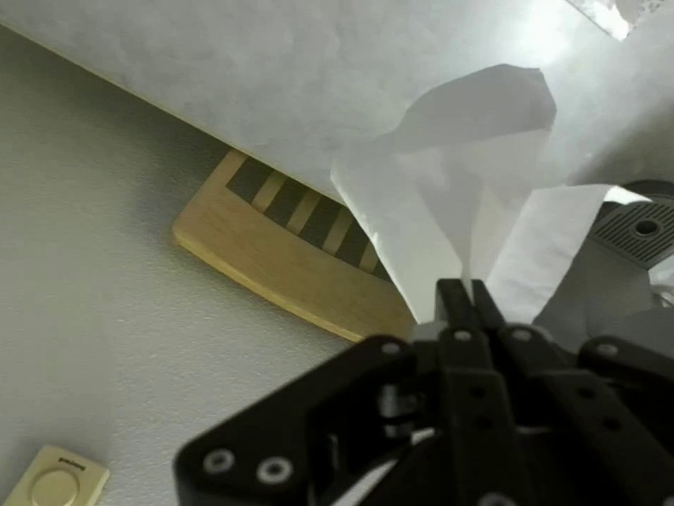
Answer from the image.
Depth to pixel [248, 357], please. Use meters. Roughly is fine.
~0.81 m
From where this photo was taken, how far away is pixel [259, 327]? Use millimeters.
~830 mm
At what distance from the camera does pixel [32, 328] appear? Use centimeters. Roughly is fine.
~75 cm
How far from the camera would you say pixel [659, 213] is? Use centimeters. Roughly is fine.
~59 cm
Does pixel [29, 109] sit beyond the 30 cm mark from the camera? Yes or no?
yes
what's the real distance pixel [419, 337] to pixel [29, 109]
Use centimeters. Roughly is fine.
~91 cm
